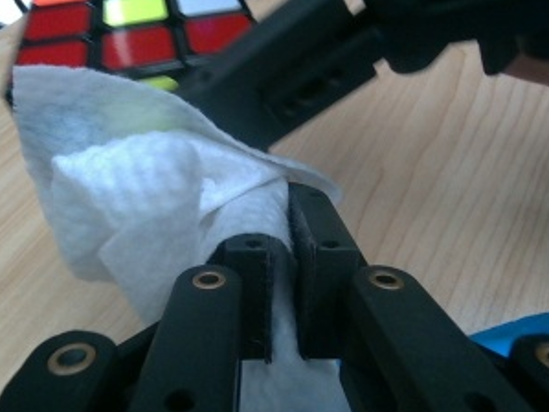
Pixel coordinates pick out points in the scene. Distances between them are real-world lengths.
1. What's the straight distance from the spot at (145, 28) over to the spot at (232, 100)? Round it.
I'd say 3 cm.
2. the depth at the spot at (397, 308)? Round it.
About 6 cm from the camera.
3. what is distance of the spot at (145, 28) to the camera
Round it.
It's about 9 cm away.
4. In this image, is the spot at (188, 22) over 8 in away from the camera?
no
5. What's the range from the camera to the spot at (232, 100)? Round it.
Approximately 8 cm.
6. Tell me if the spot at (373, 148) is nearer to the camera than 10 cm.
no
